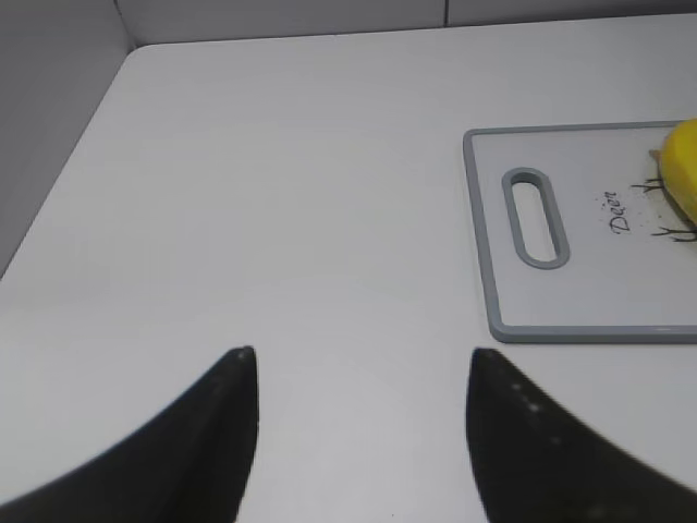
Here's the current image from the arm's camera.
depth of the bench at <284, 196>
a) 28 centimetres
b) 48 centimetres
b)
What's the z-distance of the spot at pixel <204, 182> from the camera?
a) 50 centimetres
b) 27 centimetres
a)
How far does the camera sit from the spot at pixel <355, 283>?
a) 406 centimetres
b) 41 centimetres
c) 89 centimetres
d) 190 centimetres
b)
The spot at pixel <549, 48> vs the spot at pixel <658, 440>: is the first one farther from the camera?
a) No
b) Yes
b)
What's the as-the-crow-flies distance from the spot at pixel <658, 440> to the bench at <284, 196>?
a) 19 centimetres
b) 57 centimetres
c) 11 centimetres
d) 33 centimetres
d)
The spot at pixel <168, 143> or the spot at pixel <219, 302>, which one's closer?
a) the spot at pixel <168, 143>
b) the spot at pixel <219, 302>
b)
